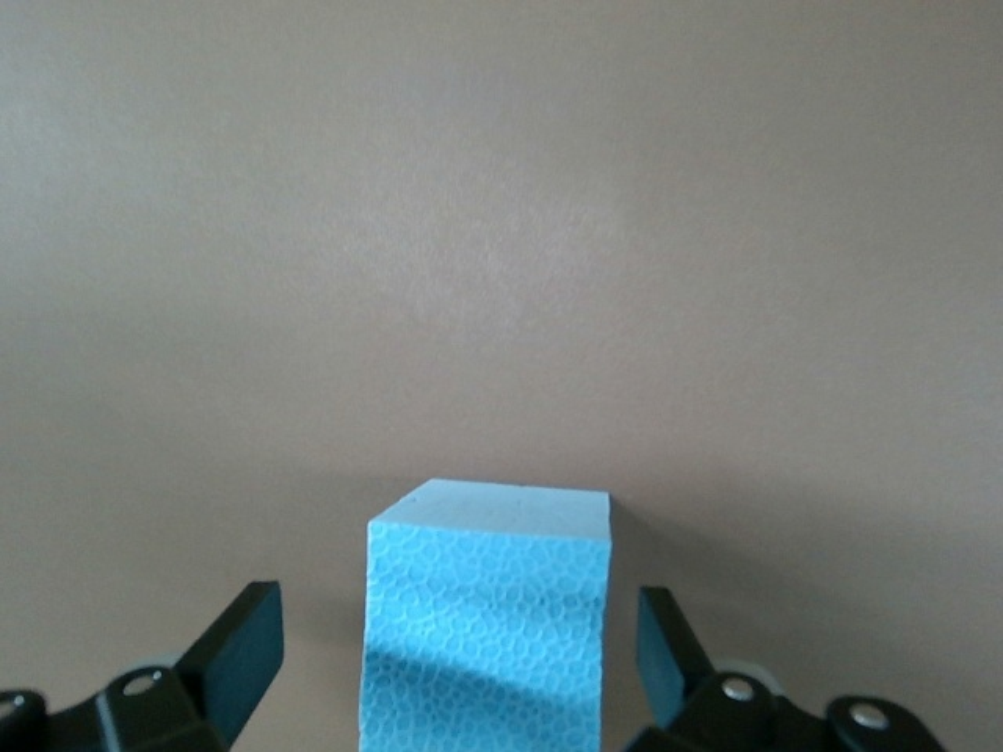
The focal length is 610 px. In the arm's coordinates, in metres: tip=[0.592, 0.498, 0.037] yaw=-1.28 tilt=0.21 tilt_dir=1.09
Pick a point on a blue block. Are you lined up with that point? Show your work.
Blue block: pixel (488, 619)
Going straight down, the gripper lands at: (465, 599)
Offset right in the picture ≈ 0.009 m
Offset up in the picture ≈ 0.002 m
Picture right, in the arm's axes = (cos(yaw), sin(yaw)) = (cos(-1.28), sin(-1.28)) = (0.287, -0.958)
Picture up, in the arm's axes = (-sin(yaw), cos(yaw)) = (0.958, 0.287)
Move = offset right · picture right + offset up · picture up = 0.009 · (0.287, -0.958) + 0.002 · (0.958, 0.287) = (0.004, -0.008) m
New position = tip + move = (0.592, 0.498) + (0.004, -0.008) = (0.596, 0.490) m
Length of the move = √(0.004² + (-0.008)²) = 0.009 m
Lined up (within 0.02 m)? 0.009 < 0.02, so yes
